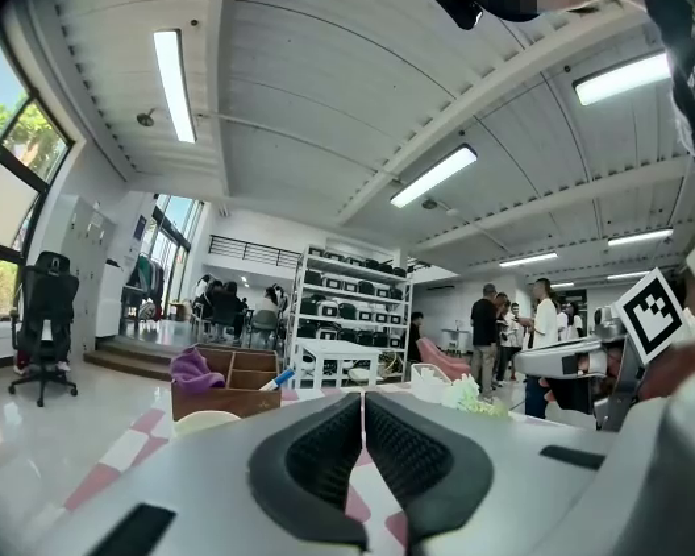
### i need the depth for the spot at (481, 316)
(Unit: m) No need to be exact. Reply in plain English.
The spot at (481, 316) appears at a camera distance of 2.45 m.

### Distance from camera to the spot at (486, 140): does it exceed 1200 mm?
yes

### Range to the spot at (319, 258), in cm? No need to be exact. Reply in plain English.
The spot at (319, 258) lies at roughly 292 cm from the camera.

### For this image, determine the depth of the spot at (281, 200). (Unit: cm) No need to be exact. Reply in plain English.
Along the camera's viewing axis, the spot at (281, 200) is 320 cm out.

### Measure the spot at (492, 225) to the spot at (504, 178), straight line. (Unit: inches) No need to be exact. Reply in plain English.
A string stretched from the spot at (492, 225) to the spot at (504, 178) would measure 38 in.

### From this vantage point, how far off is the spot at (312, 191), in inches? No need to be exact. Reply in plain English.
In this image, the depth of the spot at (312, 191) is roughly 119 in.

